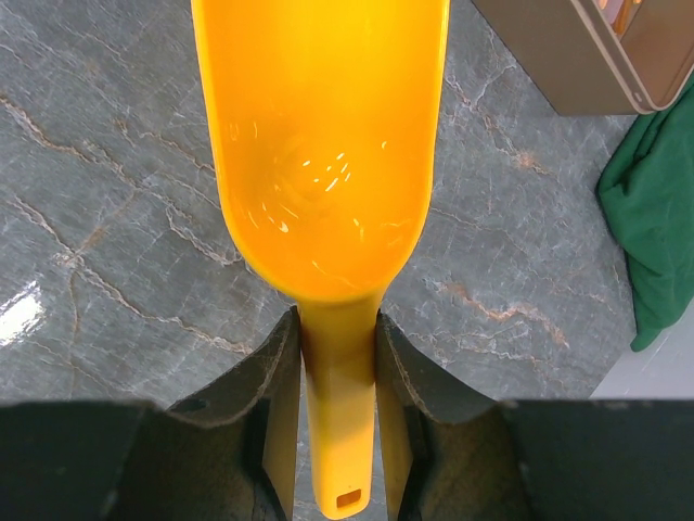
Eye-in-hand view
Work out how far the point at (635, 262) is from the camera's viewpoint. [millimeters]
370
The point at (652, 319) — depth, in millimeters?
408
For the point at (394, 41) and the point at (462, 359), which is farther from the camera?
point at (462, 359)
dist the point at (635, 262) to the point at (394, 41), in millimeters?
367
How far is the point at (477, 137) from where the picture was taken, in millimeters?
261
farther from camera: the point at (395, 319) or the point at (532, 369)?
point at (532, 369)
